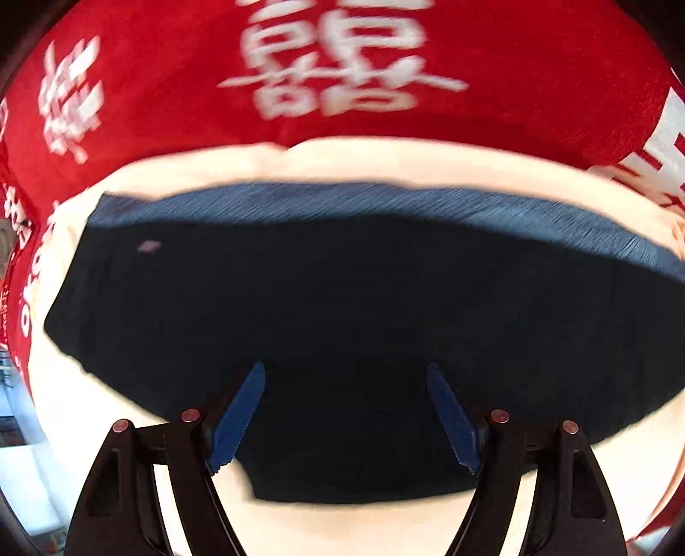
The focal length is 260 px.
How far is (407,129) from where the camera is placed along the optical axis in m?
0.14

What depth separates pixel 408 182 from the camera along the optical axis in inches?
6.10

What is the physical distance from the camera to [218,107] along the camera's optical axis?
14.2 cm

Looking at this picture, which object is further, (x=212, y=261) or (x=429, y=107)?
(x=212, y=261)

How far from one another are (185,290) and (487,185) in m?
0.21

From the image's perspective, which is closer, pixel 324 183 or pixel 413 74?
pixel 413 74

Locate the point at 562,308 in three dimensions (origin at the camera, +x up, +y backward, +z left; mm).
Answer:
(-10, -122, -133)

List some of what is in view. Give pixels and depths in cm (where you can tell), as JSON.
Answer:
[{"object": "blue-grey patterned band", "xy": [385, 201]}, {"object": "pale peach cloth", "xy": [385, 160], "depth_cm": 15.8}, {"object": "dark pants", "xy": [364, 308]}]

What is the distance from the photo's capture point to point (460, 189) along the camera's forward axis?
0.488 feet

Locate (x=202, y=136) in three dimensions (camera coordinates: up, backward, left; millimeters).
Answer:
(128, -170, 118)

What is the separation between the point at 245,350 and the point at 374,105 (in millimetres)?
158

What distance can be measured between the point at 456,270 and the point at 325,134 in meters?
0.12

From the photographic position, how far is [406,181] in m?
0.15

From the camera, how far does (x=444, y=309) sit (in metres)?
0.13

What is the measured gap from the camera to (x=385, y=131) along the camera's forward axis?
0.14 meters

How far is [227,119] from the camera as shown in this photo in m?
0.15

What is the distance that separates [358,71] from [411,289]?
124 millimetres
